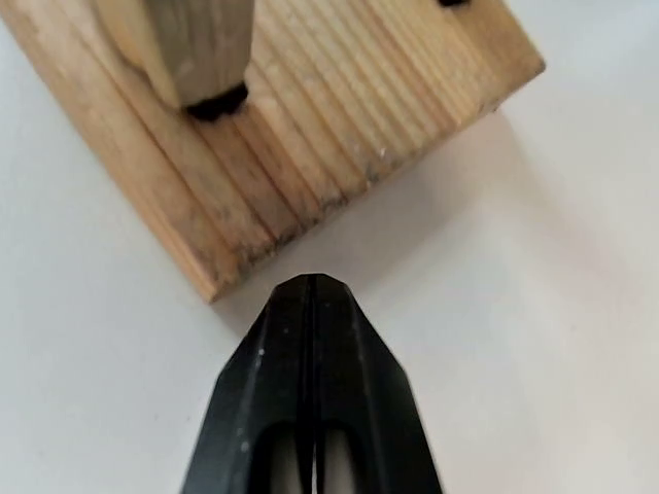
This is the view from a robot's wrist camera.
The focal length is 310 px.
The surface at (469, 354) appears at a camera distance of 11.4 centimeters.
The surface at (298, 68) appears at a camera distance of 9.7 centimeters.
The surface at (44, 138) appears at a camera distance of 8.6 centimeters.
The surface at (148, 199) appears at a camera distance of 8.3 centimeters.
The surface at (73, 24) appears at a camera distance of 8.4 centimeters.
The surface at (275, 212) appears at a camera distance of 8.6 centimeters.
